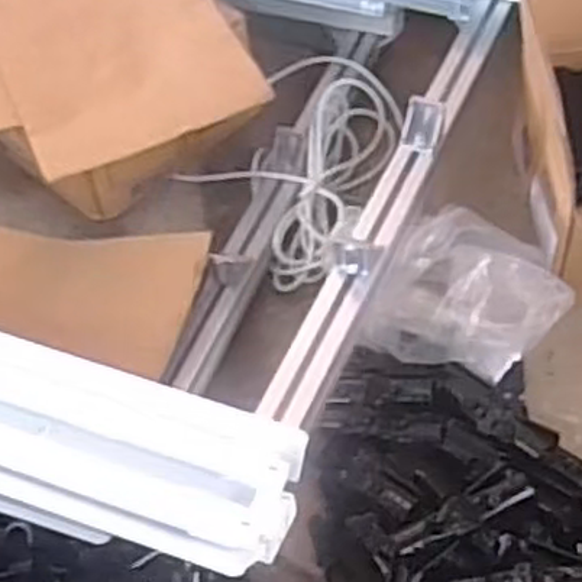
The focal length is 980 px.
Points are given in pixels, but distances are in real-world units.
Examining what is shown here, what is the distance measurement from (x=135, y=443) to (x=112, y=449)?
18mm

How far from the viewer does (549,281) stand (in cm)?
92.9

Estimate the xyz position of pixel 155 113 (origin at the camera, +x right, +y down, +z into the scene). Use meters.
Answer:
(-0.148, -0.196, 1.134)

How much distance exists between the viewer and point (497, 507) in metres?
0.810

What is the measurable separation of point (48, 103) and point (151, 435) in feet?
1.706

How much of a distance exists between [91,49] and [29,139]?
16.0 centimetres

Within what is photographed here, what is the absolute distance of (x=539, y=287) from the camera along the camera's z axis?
3.056ft

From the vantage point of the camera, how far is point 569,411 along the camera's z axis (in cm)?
96.3

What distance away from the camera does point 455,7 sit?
1226 mm

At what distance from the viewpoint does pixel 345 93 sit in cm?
125.4

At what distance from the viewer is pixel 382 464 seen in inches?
35.70

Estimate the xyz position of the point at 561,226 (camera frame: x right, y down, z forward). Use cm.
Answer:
(27.8, -6.6, 99.3)

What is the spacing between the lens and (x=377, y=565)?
84.0cm

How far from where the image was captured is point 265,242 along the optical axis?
43.33 inches

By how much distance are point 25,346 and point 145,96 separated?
402 millimetres

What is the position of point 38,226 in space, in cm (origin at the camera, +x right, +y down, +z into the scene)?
(-30.6, -7.6, 124.8)

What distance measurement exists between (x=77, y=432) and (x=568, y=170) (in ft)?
1.702
